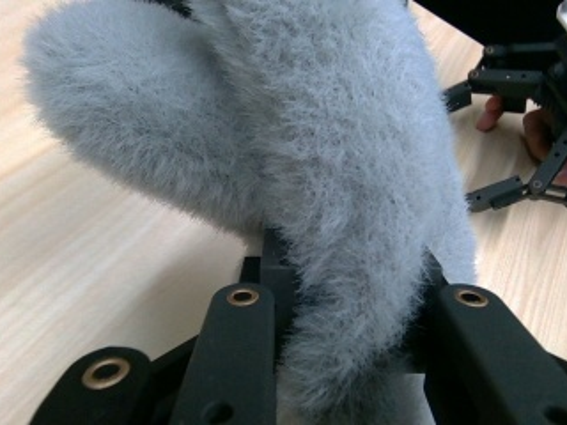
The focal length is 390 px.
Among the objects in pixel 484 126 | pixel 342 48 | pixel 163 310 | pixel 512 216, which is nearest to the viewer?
pixel 342 48

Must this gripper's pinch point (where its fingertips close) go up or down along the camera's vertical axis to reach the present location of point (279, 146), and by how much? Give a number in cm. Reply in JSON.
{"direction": "up", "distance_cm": 2.1}

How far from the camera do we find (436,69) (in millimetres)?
358

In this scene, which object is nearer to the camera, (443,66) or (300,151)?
(300,151)

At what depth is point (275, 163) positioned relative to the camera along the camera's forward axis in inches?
3.20

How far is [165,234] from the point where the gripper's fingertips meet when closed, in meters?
0.133

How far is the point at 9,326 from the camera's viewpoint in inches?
7.10

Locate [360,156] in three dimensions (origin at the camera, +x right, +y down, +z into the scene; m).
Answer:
(0.016, -0.011, 0.077)

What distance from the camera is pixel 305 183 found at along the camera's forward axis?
0.258 feet

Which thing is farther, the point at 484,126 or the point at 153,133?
the point at 484,126

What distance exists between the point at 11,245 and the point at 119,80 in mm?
156

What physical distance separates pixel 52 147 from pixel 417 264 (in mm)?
224

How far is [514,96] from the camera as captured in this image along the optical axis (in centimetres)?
29.0

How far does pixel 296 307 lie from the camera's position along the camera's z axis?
3.25 inches

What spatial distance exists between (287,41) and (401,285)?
53 millimetres

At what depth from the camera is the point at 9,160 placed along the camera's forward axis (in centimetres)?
21.7

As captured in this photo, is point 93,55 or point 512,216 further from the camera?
point 512,216

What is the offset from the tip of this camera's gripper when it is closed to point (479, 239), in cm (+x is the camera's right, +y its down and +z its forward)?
(12.7, 1.2, 15.9)

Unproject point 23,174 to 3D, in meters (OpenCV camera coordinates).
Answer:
(-0.142, -0.021, 0.215)

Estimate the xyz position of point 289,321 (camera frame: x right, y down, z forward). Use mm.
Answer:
(1, 23, 82)

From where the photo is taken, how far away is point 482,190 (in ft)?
0.851

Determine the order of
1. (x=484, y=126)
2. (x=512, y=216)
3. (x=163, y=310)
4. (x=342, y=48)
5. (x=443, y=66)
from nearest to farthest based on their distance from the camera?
(x=342, y=48), (x=163, y=310), (x=512, y=216), (x=484, y=126), (x=443, y=66)

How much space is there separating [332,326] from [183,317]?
14.1 centimetres

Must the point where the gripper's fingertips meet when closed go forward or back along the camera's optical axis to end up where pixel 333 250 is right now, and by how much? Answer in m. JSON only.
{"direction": "back", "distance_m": 0.034}

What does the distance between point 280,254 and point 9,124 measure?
220mm

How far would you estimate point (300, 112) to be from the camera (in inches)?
3.00

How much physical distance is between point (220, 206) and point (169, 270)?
0.425ft
